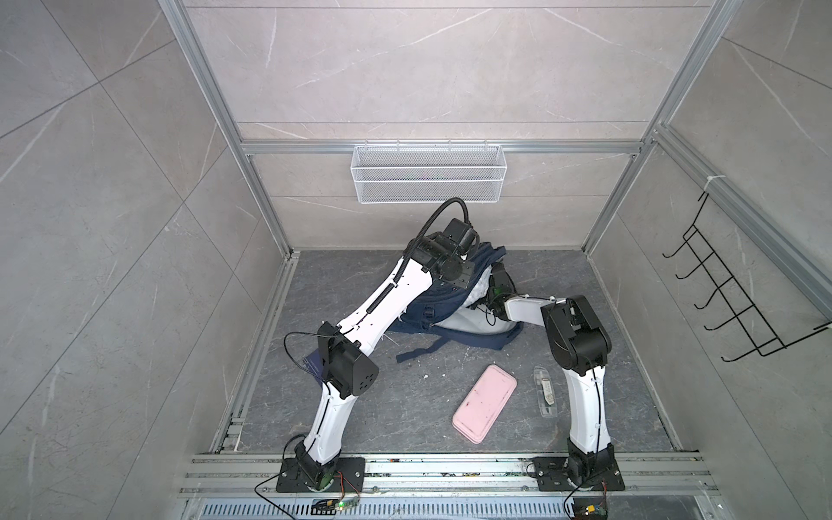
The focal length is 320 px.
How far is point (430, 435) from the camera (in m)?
0.810
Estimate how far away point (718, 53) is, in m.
0.738
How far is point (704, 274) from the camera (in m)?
0.738
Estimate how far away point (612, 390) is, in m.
0.890
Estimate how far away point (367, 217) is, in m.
1.162
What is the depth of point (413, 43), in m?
0.746
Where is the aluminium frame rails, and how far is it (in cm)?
(807, 263), 54.3 cm
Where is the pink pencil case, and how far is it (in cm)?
(479, 411), 82.2 cm
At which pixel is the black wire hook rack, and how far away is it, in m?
(748, 320), 0.653 m
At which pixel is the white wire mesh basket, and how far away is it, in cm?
(377, 179), 95.6 cm
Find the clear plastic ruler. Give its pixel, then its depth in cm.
(545, 388), 87.1 cm
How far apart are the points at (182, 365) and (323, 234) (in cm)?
62.5
